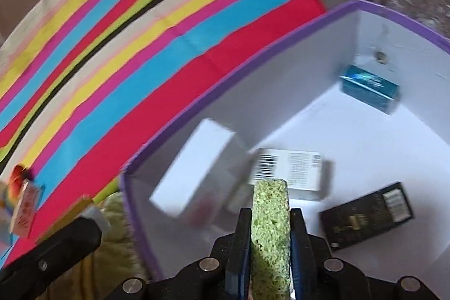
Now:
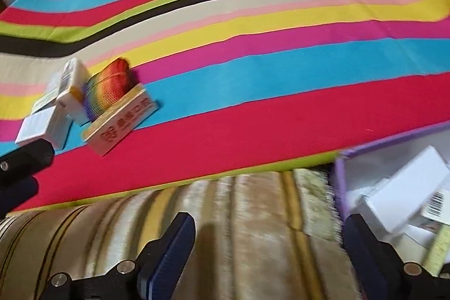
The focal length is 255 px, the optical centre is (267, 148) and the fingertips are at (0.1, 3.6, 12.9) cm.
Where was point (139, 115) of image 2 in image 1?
[33, 201]
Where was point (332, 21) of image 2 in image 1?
[135, 52]
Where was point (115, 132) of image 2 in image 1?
[25, 219]
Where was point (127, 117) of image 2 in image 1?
[26, 205]
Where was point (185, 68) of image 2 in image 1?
[51, 153]
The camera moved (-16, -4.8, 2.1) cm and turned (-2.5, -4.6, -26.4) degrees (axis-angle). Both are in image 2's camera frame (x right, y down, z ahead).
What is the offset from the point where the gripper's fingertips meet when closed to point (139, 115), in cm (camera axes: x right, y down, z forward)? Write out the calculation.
In image 1: (33, 201)
Lens distortion: too large to triangulate
Depth ≈ 22.4 cm
Right of the camera ≈ -12.5 cm
Down from the camera ≈ -3.3 cm
Offset = (right, down, depth) - fingertips = (-12.5, -3.3, 22.4) - (0.1, 3.6, 12.9) = (-12.6, -6.9, 9.5) cm
Between the fingers? no
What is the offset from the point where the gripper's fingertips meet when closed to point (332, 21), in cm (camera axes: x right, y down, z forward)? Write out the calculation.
In image 1: (135, 52)
Lens distortion: too large to triangulate
Depth ≈ 28.2 cm
Right of the camera ≈ 8.0 cm
Down from the camera ≈ -15.8 cm
Offset = (right, down, depth) - fingertips = (8.0, -15.8, 28.2) - (0.1, 3.6, 12.9) = (7.9, -19.4, 15.3) cm
Between the fingers? no
